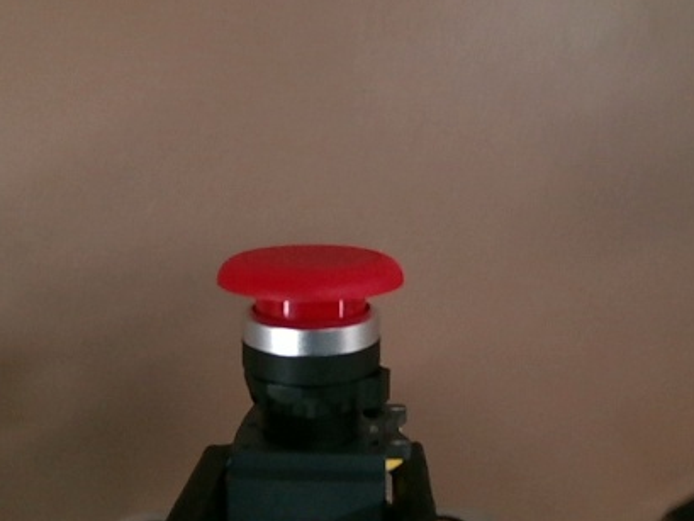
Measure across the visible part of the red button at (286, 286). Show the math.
Physical size ≈ 3.7 cm
Edges: (223, 286), (397, 286)
Size in the image = 397 − 223 = 174 px
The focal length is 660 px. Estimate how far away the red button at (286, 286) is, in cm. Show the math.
Distance from the camera = focal length × physical size / size in the image = 660 × 3.7 / 174 = 14.0 cm
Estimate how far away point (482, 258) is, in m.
0.410
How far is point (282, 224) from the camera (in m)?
0.404
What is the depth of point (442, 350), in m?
0.416
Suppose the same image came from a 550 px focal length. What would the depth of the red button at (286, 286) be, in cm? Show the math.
Distance from the camera = focal length × physical size / size in the image = 550 × 3.7 / 174 = 11.7 cm
